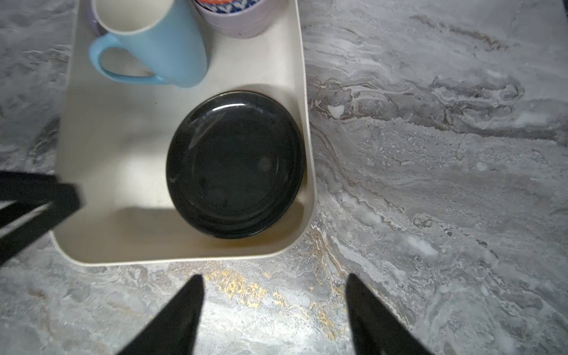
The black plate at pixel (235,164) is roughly 6.0in across.
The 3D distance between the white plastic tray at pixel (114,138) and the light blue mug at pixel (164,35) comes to 6.5in.
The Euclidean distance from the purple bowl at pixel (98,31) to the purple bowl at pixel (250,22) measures 7.3in.
